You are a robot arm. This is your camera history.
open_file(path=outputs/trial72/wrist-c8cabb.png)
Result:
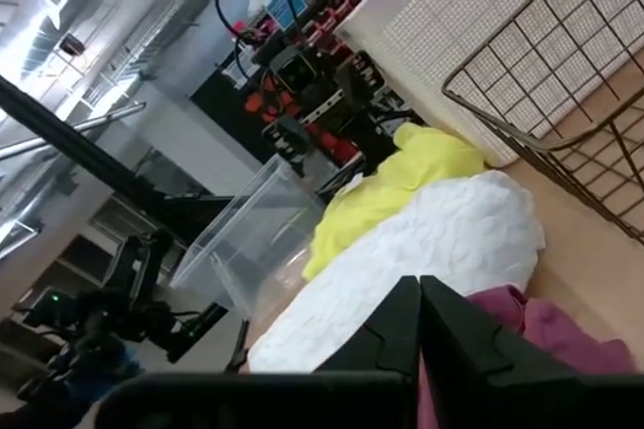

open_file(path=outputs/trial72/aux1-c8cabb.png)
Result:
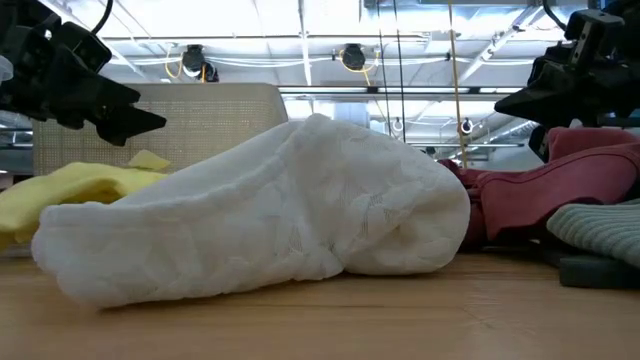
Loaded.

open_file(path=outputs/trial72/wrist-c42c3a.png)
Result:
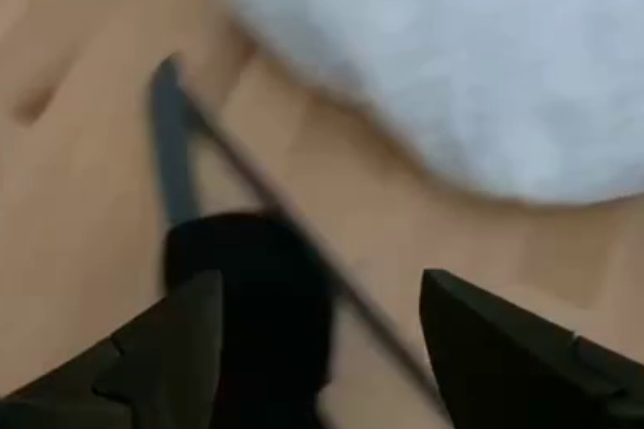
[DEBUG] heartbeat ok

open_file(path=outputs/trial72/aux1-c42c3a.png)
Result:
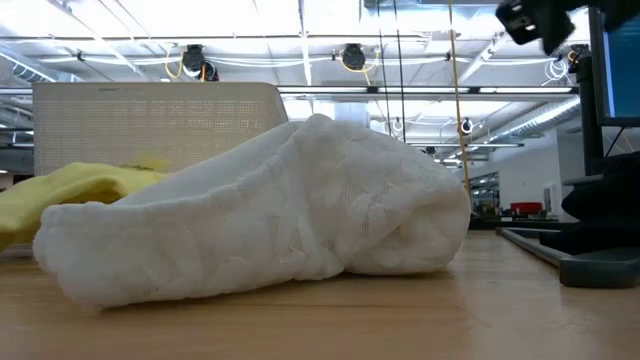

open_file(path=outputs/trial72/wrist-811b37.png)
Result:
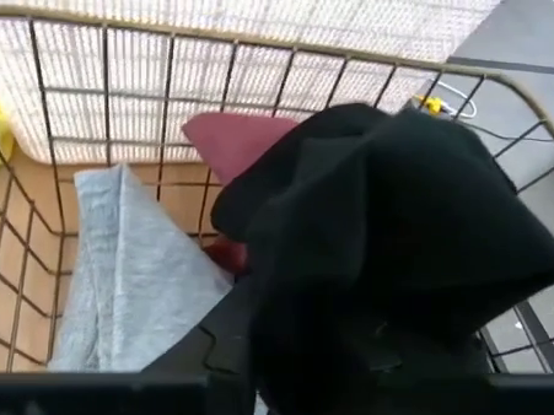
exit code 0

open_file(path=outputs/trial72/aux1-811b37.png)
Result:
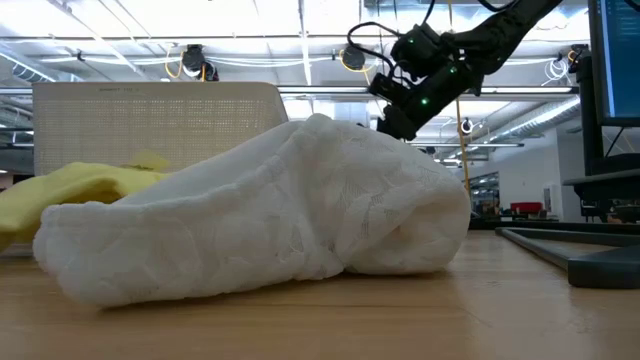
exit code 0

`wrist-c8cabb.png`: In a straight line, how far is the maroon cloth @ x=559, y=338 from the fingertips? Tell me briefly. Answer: 11.3 cm.
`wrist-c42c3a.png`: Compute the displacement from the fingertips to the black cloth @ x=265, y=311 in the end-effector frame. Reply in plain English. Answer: 1.1 cm left, 9.4 cm down and 14.1 cm forward, relative to the hand.
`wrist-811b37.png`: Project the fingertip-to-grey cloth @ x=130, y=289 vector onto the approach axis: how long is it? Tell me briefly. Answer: The grey cloth @ x=130, y=289 is 5.8 cm ahead.
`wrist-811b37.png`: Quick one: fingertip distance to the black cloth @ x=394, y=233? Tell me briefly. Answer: Distance is 4.0 cm.
